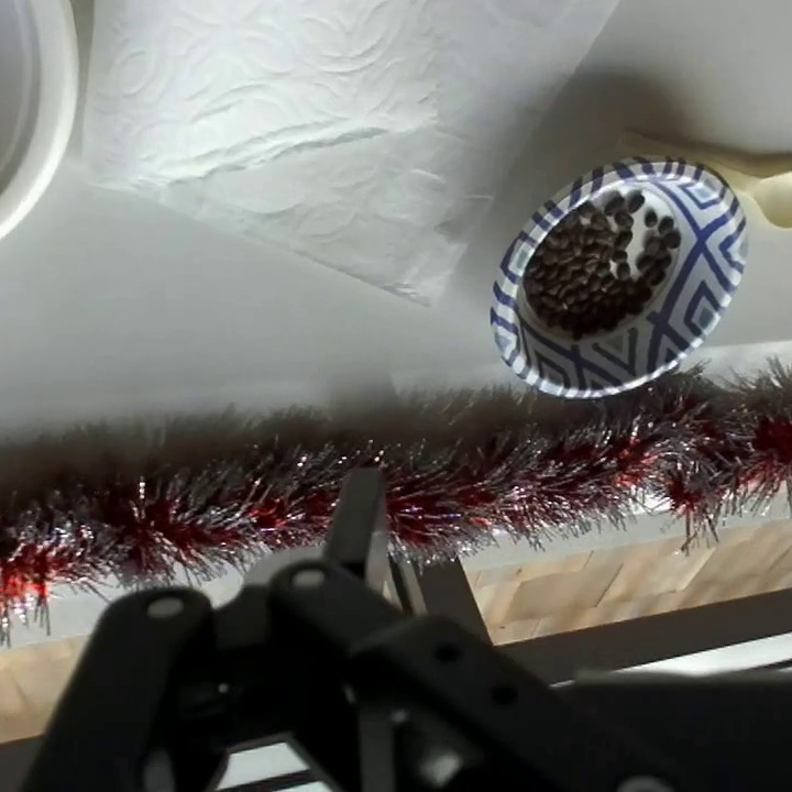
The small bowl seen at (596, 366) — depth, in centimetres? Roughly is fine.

about 48 cm

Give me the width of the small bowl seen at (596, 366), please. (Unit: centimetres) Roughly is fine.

about 15 cm

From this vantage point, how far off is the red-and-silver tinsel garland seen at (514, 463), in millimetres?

about 523 mm

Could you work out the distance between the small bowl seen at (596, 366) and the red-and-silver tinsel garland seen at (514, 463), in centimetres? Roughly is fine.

about 9 cm

